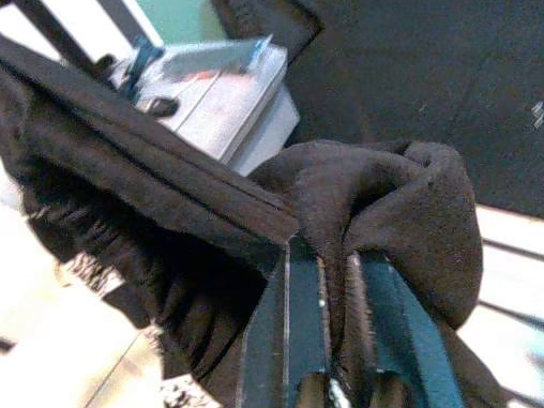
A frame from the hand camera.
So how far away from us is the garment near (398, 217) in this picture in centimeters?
The camera is 9.8 cm from the garment near (398, 217).

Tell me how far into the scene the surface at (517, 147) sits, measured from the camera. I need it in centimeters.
Its depth is about 86.9 cm.

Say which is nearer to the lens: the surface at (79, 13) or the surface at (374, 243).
The surface at (374, 243) is nearer.

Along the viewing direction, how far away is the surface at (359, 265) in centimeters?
The surface at (359, 265) sits about 8.2 cm away.

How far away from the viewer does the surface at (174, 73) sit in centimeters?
93.4 cm, roughly.

